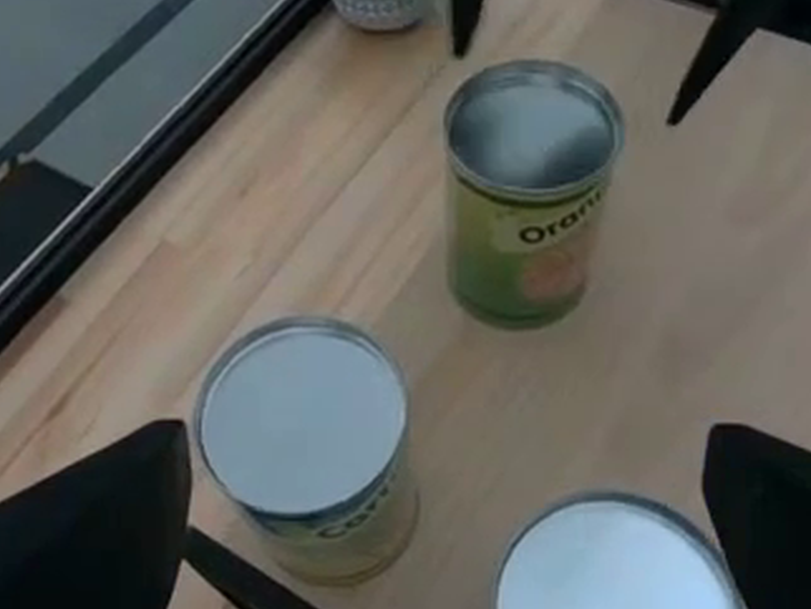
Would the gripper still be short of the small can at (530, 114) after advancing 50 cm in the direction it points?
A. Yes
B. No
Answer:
B. No
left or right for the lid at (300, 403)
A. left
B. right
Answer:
A. left
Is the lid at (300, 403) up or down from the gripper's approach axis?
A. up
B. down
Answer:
B. down
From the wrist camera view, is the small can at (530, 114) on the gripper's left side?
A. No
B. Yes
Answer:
A. No
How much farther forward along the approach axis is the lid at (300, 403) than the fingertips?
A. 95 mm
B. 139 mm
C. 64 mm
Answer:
B. 139 mm
